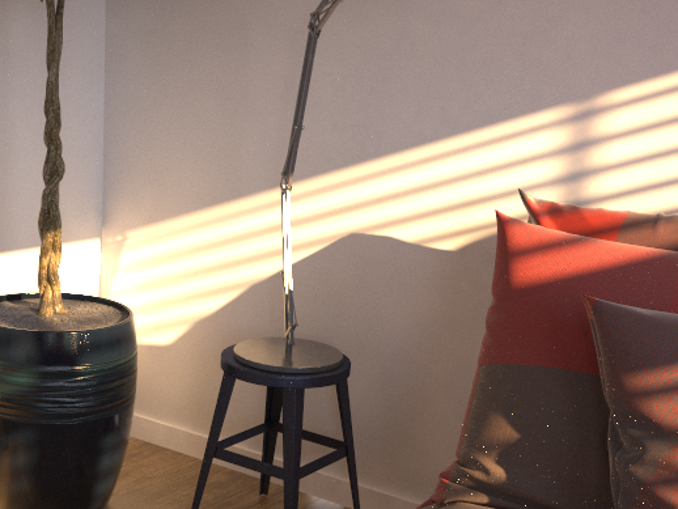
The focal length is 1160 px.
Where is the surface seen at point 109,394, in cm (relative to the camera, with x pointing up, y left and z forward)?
(-35, 58, 290)

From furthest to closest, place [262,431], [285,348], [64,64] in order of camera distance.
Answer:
[64,64] → [262,431] → [285,348]

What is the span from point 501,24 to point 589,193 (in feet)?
1.49

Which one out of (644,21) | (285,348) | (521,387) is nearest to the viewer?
(521,387)

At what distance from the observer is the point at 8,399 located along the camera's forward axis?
2.82 m

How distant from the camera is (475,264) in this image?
2.95 metres

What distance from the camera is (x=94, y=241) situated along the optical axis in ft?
11.8

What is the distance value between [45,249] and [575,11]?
1.40 m

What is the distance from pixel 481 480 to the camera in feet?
6.83

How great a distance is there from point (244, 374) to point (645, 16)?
1.24m

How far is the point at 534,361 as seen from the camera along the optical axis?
2125 mm

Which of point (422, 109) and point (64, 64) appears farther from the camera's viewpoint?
point (64, 64)

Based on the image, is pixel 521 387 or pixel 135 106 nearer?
pixel 521 387

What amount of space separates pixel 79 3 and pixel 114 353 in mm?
1101

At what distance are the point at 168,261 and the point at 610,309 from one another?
5.88 feet

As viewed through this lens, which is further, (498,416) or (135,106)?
(135,106)

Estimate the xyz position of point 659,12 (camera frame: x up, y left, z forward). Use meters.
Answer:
(0.53, -0.71, 2.64)

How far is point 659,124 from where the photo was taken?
2.66 metres

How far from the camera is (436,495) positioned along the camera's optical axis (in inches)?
84.0

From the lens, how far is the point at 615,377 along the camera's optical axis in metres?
1.95

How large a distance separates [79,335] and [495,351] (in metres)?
1.12

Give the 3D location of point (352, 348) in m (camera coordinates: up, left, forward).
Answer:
(-0.26, -0.04, 3.18)

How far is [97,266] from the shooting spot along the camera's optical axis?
3.64 metres
